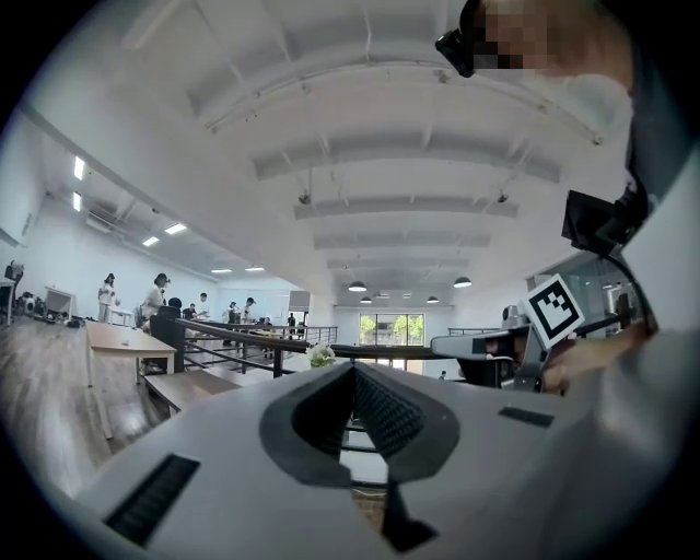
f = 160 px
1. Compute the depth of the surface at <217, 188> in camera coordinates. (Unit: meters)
1.751m
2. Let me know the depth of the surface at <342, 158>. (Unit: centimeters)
221.5cm
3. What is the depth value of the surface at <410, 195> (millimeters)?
3184mm
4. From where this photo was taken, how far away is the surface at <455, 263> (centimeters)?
556.2cm
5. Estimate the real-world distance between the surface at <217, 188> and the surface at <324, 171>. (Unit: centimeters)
178.1cm
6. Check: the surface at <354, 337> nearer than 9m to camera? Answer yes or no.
yes
